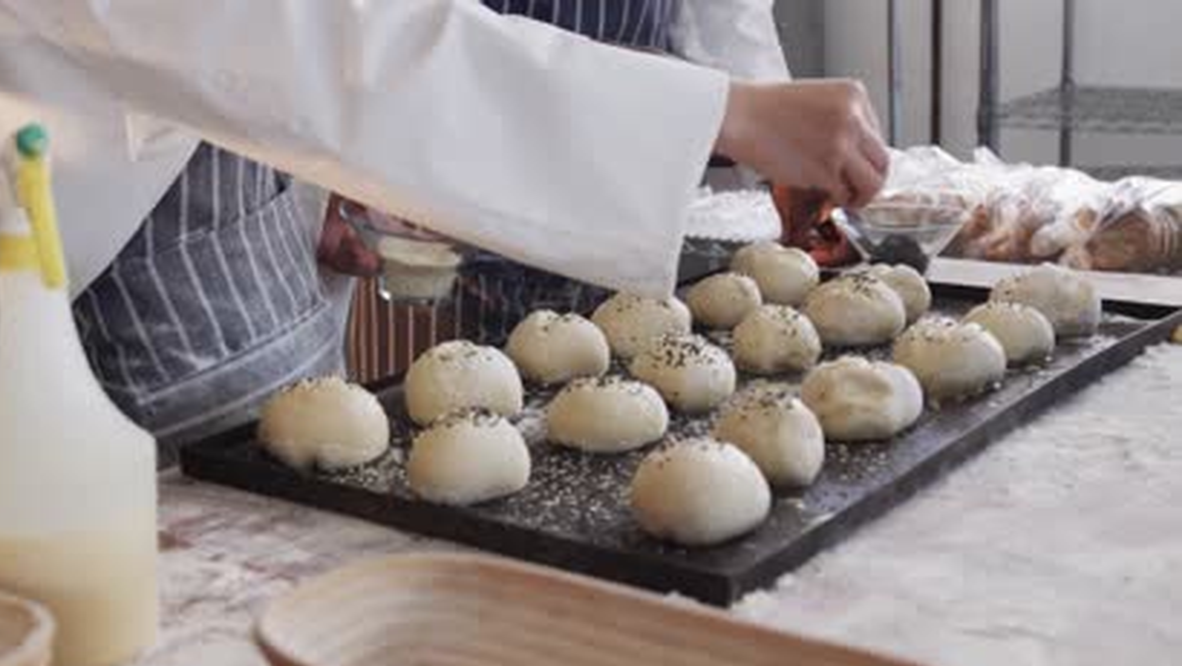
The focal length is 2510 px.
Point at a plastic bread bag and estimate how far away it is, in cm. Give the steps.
Position in the image: (1033, 211)
Edge pixels: (970, 223), (1108, 203)
Apparent size = sqrt((1108 - 970)^2 + (223 - 203)^2) = 139 px
Actual size ≈ 12.7 cm
Depth = focal length * actual size / apparent size = 2510 * 12.7 / 139 = 229.3 cm
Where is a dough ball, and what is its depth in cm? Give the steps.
Position in the image: (699, 494)
Edge pixels: (629, 494), (768, 494)
Apparent size = 768 - 629 = 139 px
Actual size ≈ 8.1 cm
Depth = focal length * actual size / apparent size = 2510 * 8.1 / 139 = 146.3 cm
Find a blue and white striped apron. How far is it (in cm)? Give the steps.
Position in the image: (214, 301)
Edge pixels: (139, 422), (286, 177)
Apparent size = sqrt((286 - 139)^2 + (422 - 177)^2) = 286 px
Actual size ≈ 21.7 cm
Depth = focal length * actual size / apparent size = 2510 * 21.7 / 286 = 190.4 cm
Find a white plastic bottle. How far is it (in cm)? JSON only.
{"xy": [53, 477], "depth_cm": 127.4}
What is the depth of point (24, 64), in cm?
172.2
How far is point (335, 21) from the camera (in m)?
1.635
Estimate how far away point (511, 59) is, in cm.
164.6
